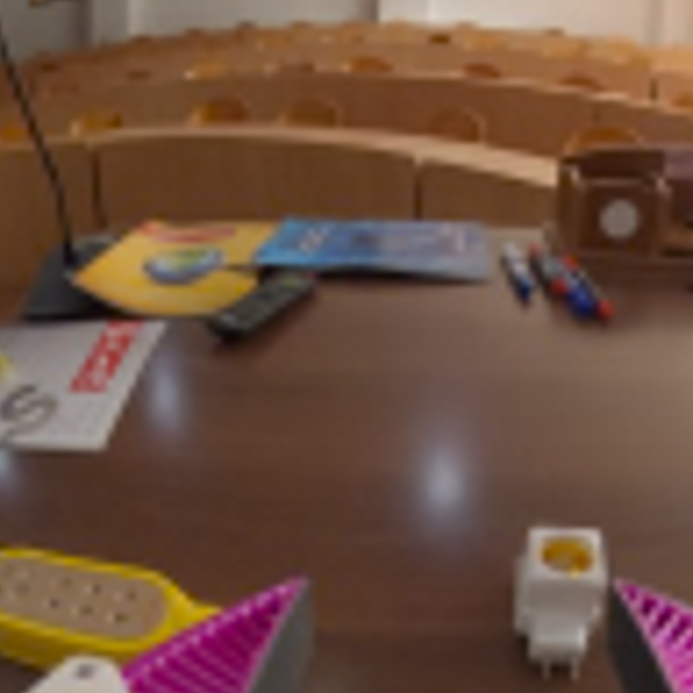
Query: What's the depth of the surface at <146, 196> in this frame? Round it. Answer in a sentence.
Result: The distance from the camera to the surface at <146, 196> is 275 cm.
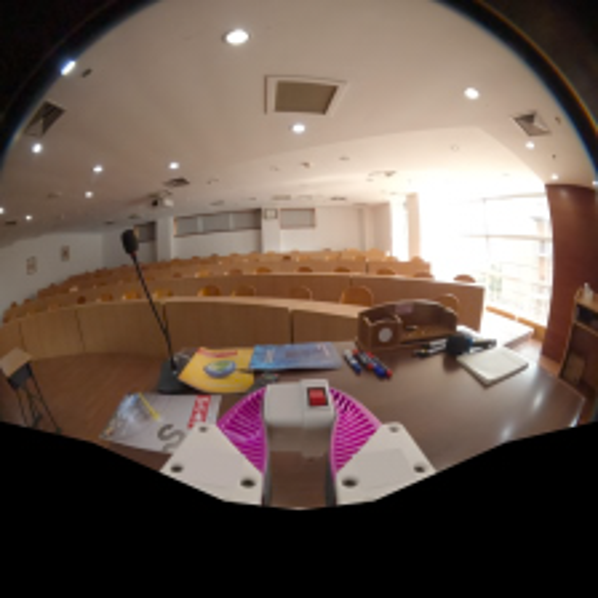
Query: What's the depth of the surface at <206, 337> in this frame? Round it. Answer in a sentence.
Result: The distance from the camera to the surface at <206, 337> is 251 cm.
